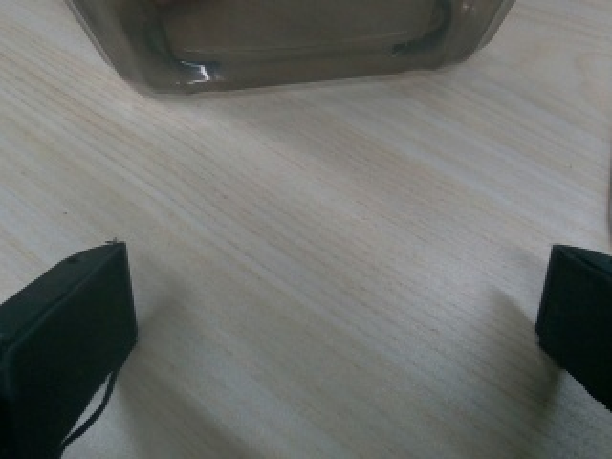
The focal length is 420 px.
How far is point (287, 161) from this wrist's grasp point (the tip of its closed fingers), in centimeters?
2.9

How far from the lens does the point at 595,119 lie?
0.418 feet

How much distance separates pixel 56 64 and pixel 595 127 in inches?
6.77

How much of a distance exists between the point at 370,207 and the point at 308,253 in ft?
0.070

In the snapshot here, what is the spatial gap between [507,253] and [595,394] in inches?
1.60

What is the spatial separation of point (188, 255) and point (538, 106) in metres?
0.114

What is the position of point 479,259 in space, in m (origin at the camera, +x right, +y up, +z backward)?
(0.044, -0.008, -0.106)

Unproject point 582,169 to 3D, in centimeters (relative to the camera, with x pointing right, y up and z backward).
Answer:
(7.9, 1.7, -11.9)

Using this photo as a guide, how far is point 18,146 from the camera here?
0.394 ft

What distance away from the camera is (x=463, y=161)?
0.393 ft

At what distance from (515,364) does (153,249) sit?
0.091 m

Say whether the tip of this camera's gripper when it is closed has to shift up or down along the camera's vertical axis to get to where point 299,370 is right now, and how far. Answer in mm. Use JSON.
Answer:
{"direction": "down", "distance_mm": 25}

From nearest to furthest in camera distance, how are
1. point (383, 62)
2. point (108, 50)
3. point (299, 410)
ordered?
point (299, 410) → point (108, 50) → point (383, 62)

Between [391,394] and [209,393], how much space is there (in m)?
0.040

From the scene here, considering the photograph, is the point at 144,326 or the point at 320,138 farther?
the point at 320,138

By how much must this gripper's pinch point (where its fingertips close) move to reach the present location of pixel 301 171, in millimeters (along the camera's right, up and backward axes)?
(-8, 23, -5)

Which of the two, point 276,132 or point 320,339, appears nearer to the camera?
point 320,339

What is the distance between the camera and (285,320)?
9.8 centimetres

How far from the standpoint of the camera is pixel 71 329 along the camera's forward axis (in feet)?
0.206

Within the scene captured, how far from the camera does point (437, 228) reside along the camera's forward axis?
0.110m

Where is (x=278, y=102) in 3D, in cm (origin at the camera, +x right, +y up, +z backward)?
(-0.9, 3.9, -12.9)

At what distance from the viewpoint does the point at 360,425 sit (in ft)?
0.291

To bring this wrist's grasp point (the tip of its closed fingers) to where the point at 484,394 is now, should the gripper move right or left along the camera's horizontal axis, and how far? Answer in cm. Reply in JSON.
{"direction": "right", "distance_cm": 3.3}

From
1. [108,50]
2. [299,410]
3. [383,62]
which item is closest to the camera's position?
[299,410]

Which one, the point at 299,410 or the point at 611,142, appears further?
the point at 611,142

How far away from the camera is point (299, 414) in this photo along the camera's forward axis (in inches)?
3.52

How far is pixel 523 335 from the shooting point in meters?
0.098
